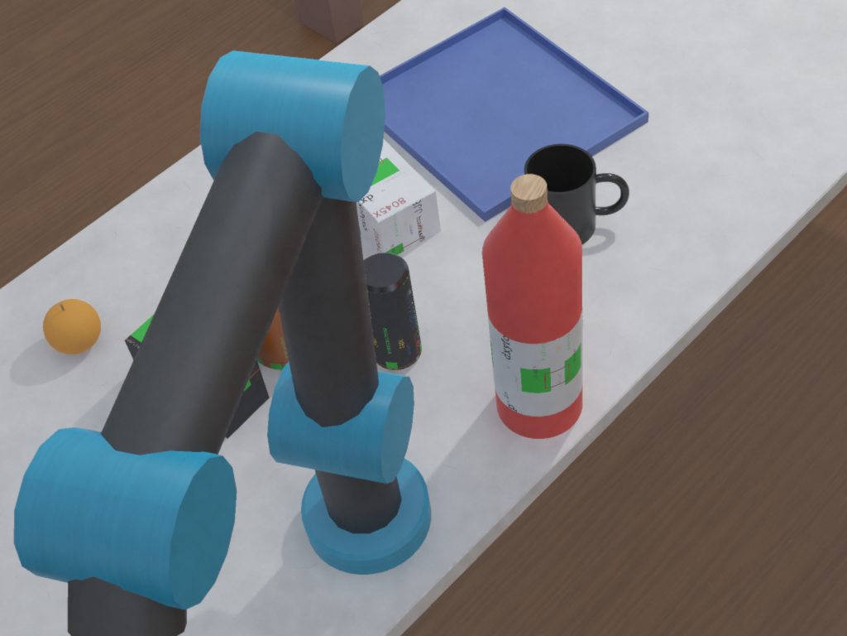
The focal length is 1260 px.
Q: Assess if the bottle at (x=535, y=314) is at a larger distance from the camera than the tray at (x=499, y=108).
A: no
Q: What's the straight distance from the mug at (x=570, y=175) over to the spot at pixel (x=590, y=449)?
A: 0.99 m
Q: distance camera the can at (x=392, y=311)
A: 1.25 m
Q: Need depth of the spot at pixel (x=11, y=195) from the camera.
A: 2.91 m
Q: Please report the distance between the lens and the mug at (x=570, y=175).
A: 1.42 m
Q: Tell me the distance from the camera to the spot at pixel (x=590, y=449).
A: 2.32 m
